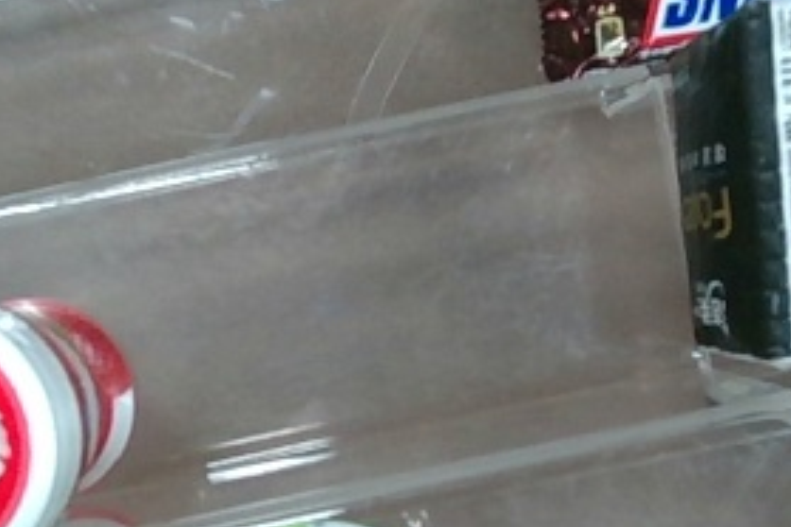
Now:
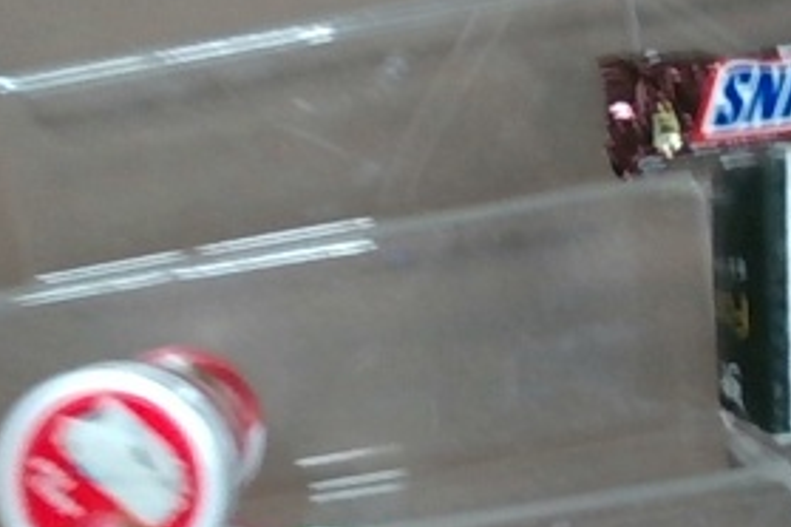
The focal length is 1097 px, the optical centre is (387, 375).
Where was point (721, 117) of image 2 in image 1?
[673, 17]
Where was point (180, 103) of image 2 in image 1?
[36, 28]
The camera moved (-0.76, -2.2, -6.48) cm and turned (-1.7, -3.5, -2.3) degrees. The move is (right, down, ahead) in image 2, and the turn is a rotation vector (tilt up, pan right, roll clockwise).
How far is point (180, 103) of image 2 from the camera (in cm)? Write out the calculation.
Same point in image 1: (36, 28)
Lens distortion: small
Without the rotation = (36, 28) rotated by (1.7, 3.5, 2.3) degrees = (120, -14)
Disparity in y = -14 - 103 = -117 px
Pixels from centre = -14 - 375 = -389 px
Depth = (focal length × move down - pixels from centre × move ahead) / disparity = (1097 × (-2.2) - (-389) × (-6.48)) / (-117) = (-2413.4 - 2520.72) / (-117) = -4934.12 / (-117) = 42.2 cm
